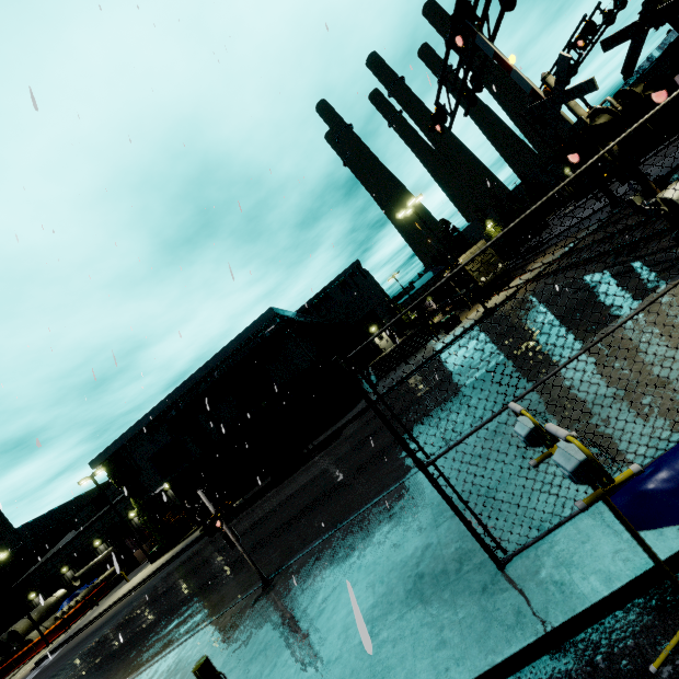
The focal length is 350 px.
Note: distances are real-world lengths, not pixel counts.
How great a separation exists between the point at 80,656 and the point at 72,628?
18.5 metres

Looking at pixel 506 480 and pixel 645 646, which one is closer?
pixel 645 646

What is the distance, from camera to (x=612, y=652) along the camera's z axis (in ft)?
9.19

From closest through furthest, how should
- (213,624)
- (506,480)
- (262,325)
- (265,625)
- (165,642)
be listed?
(506,480) < (265,625) < (213,624) < (165,642) < (262,325)

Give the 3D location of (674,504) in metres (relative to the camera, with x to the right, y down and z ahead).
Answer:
(3.05, 1.51, 3.24)

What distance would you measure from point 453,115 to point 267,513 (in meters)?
19.1

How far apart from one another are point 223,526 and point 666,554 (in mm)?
8365

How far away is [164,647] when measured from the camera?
10543 millimetres

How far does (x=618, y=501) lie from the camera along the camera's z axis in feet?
11.6

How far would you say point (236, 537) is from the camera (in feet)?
28.6

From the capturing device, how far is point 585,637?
3.02 m

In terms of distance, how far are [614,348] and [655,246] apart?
712 centimetres

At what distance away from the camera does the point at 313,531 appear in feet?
34.1

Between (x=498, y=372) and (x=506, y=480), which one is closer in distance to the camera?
(x=506, y=480)

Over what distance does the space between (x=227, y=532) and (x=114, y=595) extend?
33.6 meters

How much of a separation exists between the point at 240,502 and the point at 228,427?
657 cm

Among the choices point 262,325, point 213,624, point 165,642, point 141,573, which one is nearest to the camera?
point 213,624

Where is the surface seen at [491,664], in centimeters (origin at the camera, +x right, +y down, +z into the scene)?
(138, 297, 320)

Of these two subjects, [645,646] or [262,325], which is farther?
[262,325]

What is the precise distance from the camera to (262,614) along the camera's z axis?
286 inches

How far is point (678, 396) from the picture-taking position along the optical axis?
14.8 ft

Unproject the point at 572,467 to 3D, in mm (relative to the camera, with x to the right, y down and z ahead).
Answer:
(1425, 787, 2166)

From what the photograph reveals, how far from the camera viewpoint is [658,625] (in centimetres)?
275
